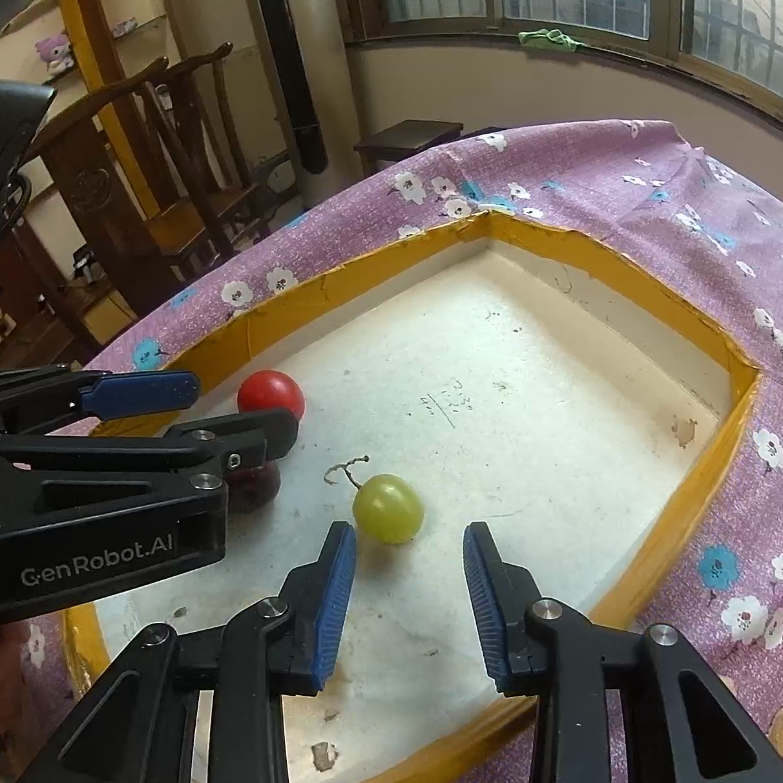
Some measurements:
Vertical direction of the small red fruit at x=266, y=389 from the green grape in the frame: up
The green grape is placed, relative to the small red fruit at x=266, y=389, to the right in this shot.
